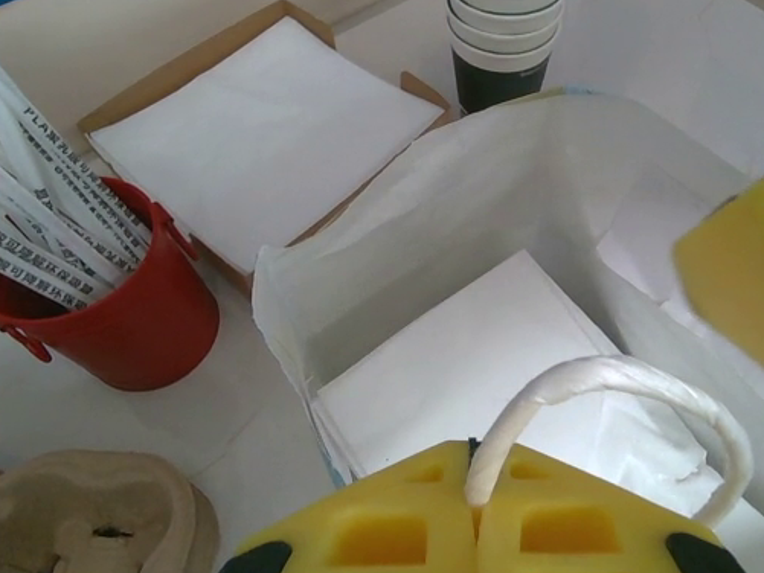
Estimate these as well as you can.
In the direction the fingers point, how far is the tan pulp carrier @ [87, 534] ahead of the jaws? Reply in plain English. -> Still 0.144m.
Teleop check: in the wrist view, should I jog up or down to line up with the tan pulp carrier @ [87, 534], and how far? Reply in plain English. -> Shift 0.195m down to line up.
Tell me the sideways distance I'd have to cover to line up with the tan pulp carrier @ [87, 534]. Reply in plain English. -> For the tan pulp carrier @ [87, 534]: 0.201m to the left.
